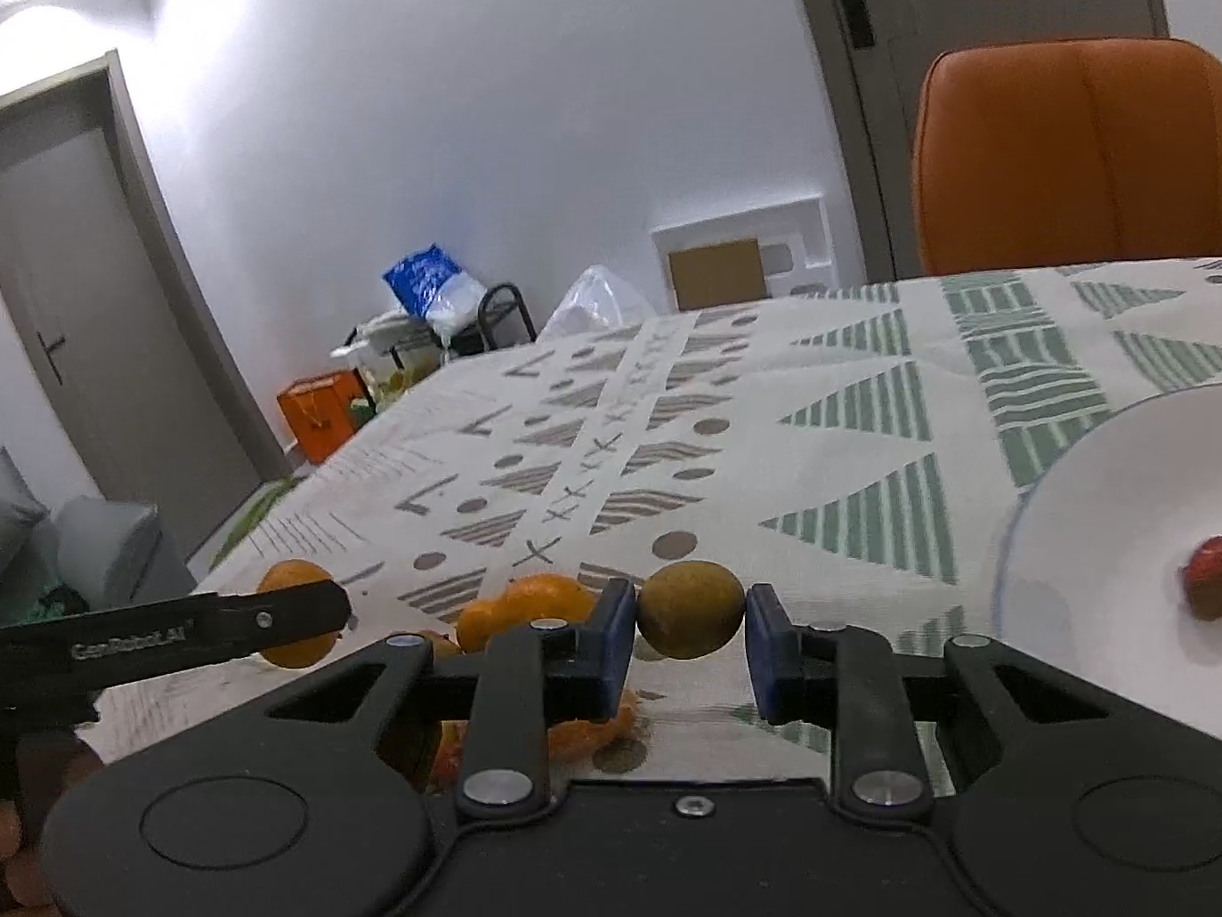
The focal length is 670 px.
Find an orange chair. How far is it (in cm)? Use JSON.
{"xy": [1112, 151], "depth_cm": 55.3}
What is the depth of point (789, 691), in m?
0.090
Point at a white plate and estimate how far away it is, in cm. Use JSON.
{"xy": [1120, 490], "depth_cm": 18.4}
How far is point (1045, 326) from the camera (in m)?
0.328
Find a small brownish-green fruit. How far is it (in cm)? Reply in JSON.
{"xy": [691, 609], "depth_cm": 12.3}
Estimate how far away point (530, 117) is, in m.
1.602
